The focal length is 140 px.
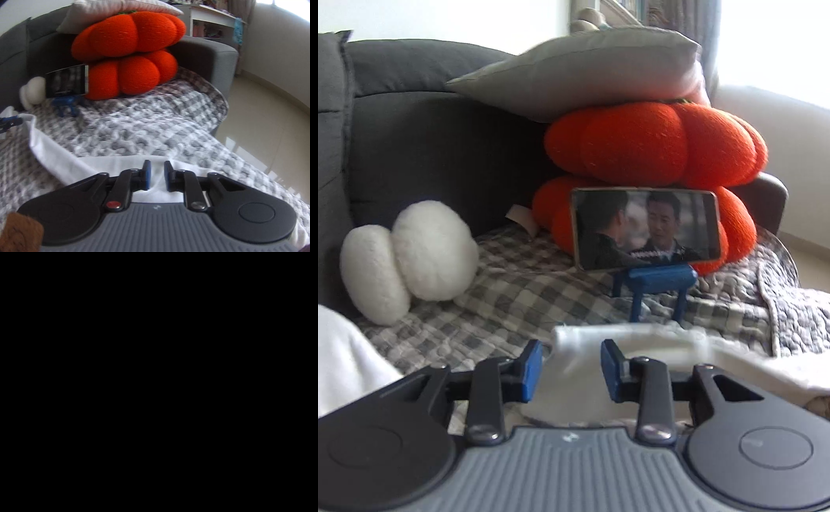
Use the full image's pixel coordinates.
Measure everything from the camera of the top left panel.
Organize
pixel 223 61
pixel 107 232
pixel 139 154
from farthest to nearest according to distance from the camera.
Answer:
pixel 223 61
pixel 139 154
pixel 107 232

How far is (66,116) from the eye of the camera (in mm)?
351

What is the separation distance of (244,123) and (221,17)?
913mm

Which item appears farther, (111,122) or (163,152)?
(111,122)

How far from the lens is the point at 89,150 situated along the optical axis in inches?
9.37

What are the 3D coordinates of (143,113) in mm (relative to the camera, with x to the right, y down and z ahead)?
(-29, -35, 333)

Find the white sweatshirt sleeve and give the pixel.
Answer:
[58,155]

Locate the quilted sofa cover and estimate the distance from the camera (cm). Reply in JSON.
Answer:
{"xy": [155, 120], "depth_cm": 30.5}

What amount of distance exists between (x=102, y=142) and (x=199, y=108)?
29.1cm

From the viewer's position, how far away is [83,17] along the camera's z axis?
0.274 meters

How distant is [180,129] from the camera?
27.4 centimetres

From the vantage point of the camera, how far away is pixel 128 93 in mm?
369

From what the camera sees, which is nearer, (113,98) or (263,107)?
(113,98)

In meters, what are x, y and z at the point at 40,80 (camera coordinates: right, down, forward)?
(-0.451, -0.187, 0.401)

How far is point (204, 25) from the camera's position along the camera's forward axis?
44.58 inches

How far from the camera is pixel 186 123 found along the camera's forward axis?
304 mm

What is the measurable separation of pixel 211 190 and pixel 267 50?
1929mm

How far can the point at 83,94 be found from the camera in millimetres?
318

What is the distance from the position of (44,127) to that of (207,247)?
0.452 m
